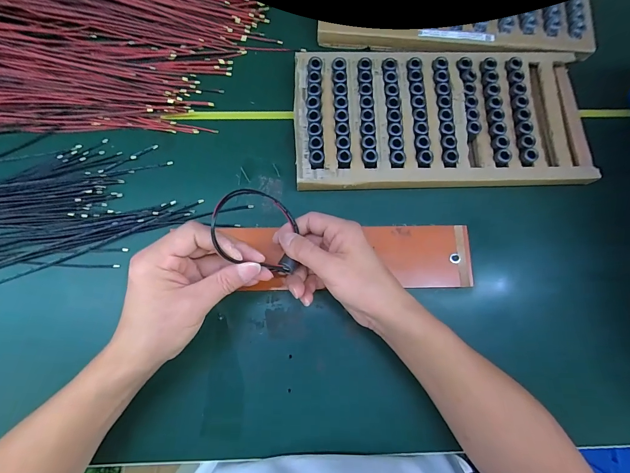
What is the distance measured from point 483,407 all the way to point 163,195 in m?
0.400

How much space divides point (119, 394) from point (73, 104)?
0.350m

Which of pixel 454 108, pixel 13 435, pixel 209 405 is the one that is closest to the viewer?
pixel 13 435

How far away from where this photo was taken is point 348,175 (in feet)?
1.250

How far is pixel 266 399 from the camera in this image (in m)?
0.349

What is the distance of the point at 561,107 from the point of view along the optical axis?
0.415 m

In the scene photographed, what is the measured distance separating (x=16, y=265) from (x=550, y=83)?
68.7 centimetres

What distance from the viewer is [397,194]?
402 mm

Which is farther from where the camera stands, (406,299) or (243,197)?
(243,197)

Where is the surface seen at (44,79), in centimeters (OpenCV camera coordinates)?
(-33.1, -19.2, 39.7)

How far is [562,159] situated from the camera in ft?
1.288

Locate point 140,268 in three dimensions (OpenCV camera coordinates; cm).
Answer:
(-13.7, 2.5, 25.5)

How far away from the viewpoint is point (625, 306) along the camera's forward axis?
435mm

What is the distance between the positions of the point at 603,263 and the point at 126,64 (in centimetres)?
68.3

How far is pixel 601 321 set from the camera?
0.464 meters

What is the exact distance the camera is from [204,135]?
16.21 inches

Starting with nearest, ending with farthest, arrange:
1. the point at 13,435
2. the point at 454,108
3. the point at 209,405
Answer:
the point at 13,435 < the point at 209,405 < the point at 454,108

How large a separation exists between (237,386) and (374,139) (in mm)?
317

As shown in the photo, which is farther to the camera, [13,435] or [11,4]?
[11,4]

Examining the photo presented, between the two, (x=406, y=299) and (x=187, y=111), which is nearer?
(x=406, y=299)

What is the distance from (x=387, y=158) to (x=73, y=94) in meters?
0.393

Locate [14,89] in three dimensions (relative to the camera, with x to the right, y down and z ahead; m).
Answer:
(-0.368, -0.179, 0.397)

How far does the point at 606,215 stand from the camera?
0.430m
